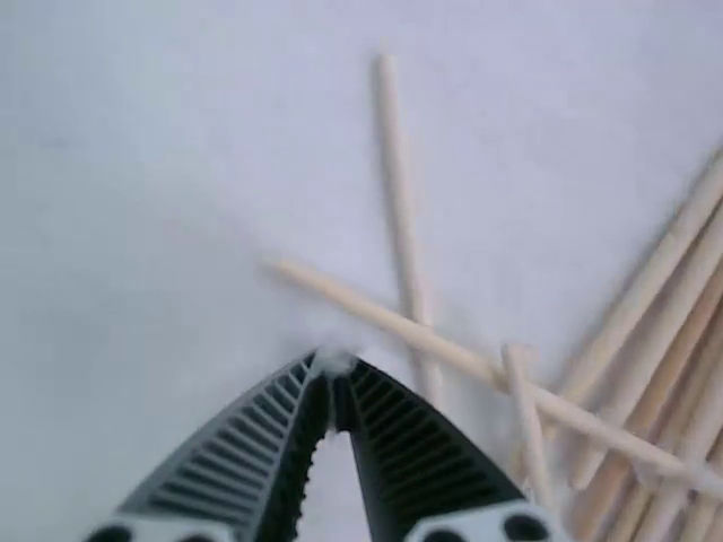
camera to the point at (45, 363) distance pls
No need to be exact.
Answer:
The camera is separated from the point at (45, 363) by 14cm.
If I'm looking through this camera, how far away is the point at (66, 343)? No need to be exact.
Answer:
The point at (66, 343) has a depth from the camera of 14cm.
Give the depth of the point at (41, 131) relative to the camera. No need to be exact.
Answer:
The point at (41, 131) appears at a camera distance of 13cm.
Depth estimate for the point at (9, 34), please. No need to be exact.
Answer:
In camera coordinates, the point at (9, 34) has a depth of 12cm.
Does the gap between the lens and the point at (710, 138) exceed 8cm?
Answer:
yes
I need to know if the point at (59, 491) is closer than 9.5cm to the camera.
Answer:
no
